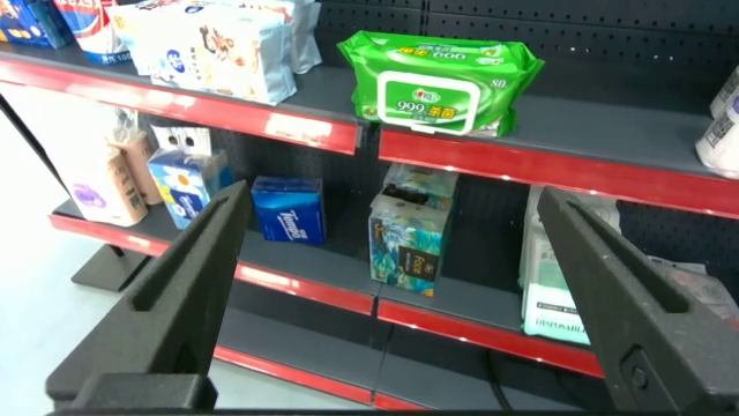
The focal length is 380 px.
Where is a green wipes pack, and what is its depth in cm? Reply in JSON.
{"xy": [440, 84], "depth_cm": 41.7}
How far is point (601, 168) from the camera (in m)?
0.44
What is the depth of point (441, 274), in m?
0.80
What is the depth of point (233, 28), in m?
0.46
